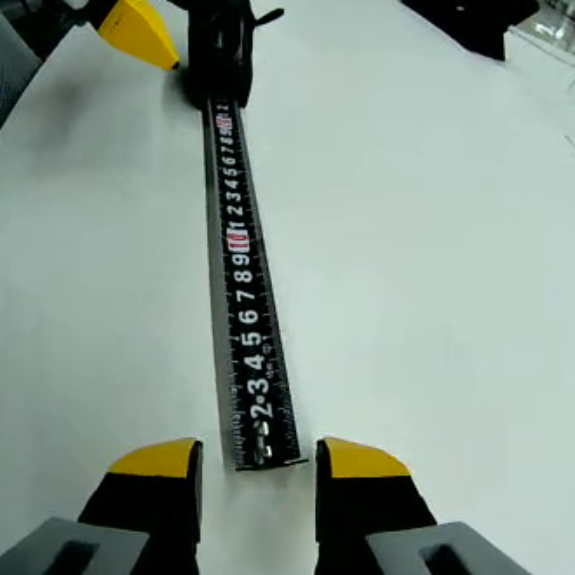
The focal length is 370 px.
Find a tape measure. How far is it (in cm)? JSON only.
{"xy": [262, 415], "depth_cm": 12.9}
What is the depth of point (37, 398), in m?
0.136
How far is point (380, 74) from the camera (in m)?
0.309
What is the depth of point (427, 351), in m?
0.161
